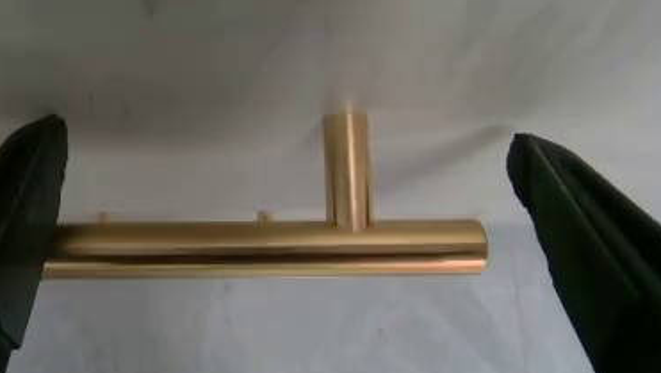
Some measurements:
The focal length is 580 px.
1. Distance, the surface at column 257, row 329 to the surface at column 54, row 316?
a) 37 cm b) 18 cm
b
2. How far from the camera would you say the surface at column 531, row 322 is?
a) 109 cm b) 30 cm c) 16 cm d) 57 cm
d
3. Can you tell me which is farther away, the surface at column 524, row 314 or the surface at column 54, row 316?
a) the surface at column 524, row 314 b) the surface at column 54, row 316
a
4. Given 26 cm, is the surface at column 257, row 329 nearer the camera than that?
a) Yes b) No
b
